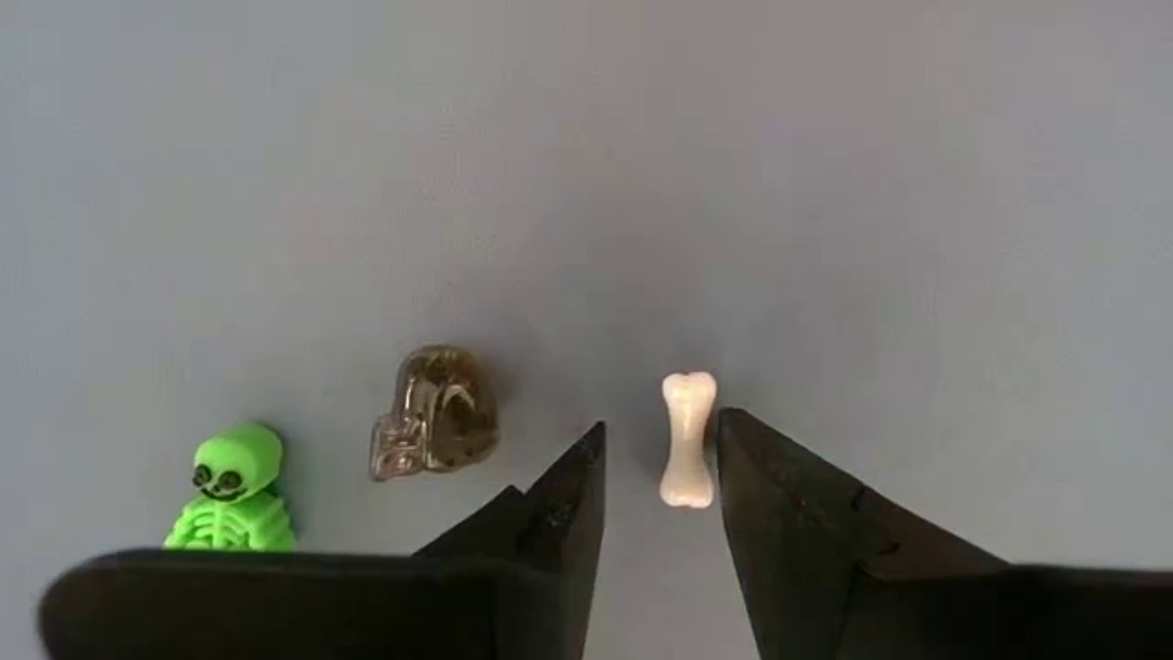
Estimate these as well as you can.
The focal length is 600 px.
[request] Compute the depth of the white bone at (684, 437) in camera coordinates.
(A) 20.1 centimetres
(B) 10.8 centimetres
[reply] B
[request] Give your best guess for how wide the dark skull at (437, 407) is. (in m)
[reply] 0.020 metres
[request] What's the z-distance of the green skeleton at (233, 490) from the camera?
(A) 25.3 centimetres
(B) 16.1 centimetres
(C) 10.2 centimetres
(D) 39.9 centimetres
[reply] C
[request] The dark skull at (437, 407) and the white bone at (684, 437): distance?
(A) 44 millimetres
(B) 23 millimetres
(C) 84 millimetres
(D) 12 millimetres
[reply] A
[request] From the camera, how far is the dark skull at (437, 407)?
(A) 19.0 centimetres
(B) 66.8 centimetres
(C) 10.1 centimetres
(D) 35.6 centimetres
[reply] C
